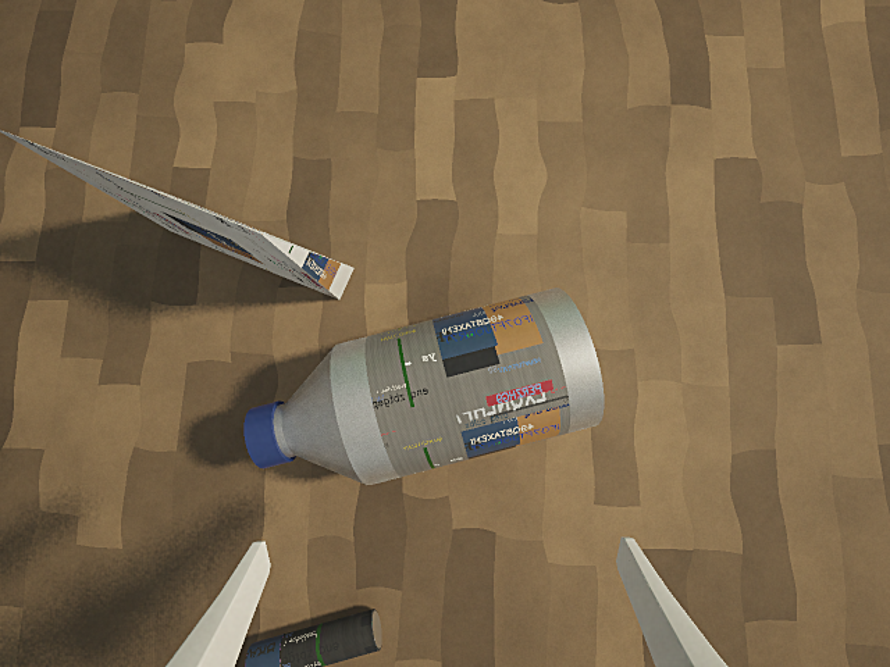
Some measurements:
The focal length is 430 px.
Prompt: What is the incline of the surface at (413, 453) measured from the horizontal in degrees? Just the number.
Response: 43

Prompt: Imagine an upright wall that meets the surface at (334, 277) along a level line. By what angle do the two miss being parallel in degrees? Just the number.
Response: 0

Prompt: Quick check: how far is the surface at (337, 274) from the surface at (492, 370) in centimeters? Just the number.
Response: 10.9

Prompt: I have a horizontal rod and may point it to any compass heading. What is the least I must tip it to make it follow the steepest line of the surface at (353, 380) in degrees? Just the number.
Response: 22

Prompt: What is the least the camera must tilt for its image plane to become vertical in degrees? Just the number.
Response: 81

